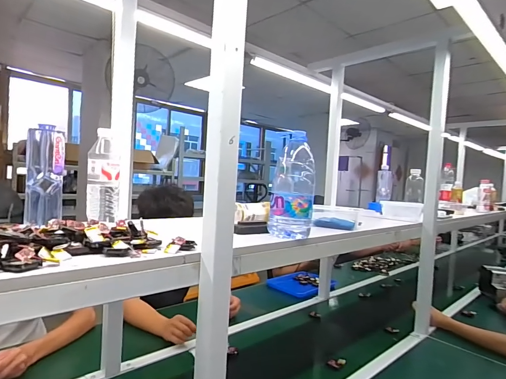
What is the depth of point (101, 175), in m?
0.76
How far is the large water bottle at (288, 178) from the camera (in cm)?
78.7
